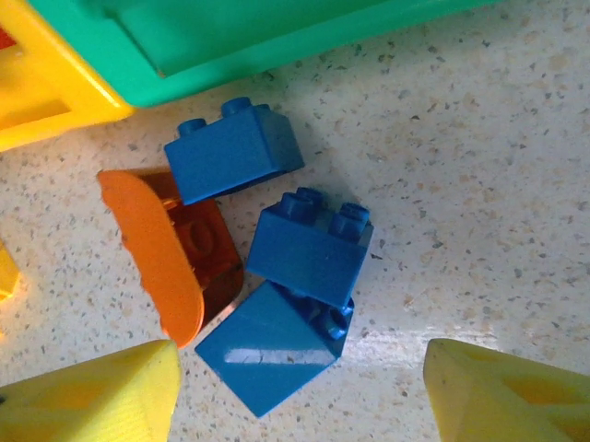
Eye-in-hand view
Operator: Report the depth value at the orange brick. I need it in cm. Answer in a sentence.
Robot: From the lens, the orange brick is about 11.3 cm away.
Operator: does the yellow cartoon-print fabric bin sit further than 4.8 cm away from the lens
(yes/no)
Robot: This image doesn't seem to have a yellow cartoon-print fabric bin in it.
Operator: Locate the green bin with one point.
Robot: <277, 37>
